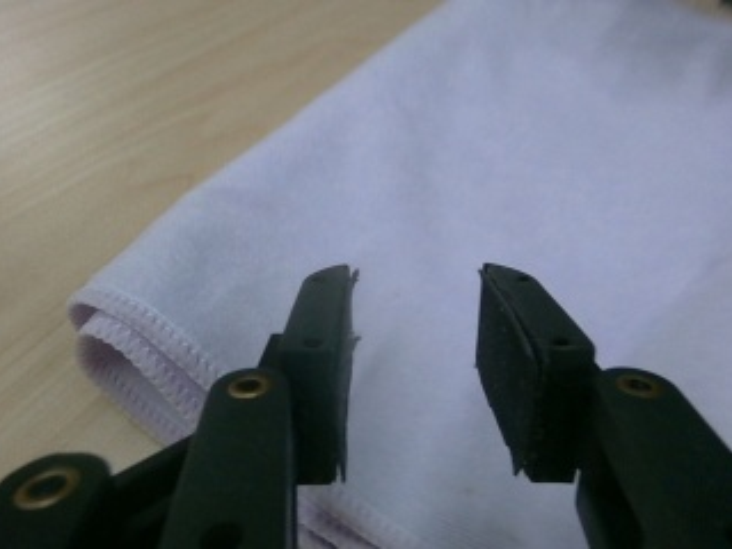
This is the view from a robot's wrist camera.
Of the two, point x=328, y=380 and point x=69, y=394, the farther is point x=69, y=394.
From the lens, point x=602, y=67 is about 0.277 m away.
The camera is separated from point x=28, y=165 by 0.185 m.
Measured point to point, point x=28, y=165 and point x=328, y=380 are 0.174 m apart.
